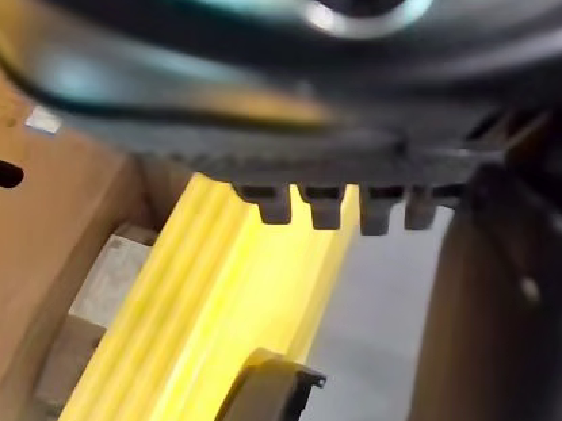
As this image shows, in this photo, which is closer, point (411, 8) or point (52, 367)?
point (411, 8)

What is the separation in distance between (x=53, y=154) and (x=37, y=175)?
0.028m

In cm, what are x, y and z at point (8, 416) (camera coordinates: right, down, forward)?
(-26.0, 20.0, 42.1)

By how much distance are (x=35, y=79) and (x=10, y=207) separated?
0.495 metres

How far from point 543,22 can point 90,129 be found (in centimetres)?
5.7

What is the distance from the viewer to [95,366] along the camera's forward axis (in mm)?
226

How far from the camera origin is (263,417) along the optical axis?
0.279 meters

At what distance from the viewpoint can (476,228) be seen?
4.8cm

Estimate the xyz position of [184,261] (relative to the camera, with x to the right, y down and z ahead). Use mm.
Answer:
(-53, 30, 237)

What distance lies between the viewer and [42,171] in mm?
500

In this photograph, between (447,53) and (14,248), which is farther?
(14,248)

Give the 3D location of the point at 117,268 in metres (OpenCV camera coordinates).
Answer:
(-0.176, 0.066, 0.479)

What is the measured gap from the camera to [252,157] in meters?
0.068

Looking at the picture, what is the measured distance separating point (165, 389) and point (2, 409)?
0.295 m

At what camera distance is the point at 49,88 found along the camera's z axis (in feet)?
0.184

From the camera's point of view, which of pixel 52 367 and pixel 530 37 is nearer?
pixel 530 37

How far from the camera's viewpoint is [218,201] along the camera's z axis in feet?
0.803

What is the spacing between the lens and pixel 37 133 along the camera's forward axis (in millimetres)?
519

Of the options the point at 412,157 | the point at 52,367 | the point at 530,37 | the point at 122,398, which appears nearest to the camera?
the point at 530,37

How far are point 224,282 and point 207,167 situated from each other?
0.567 ft

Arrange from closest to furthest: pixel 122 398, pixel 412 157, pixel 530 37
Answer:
pixel 530 37 < pixel 412 157 < pixel 122 398

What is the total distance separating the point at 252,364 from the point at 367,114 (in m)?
0.311

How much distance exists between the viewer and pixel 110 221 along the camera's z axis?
49.9 cm
